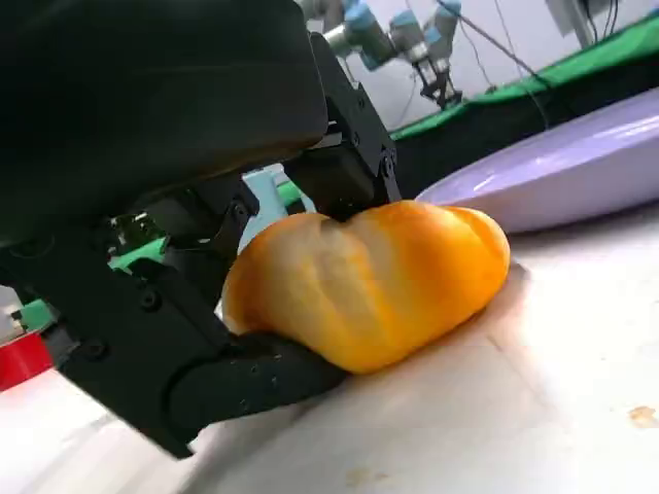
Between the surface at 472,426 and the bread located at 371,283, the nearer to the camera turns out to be the surface at 472,426.
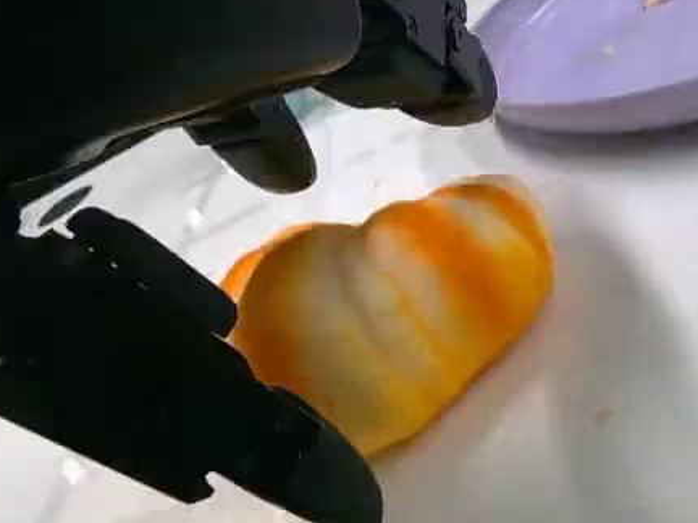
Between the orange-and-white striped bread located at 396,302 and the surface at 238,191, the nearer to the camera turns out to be the orange-and-white striped bread located at 396,302.
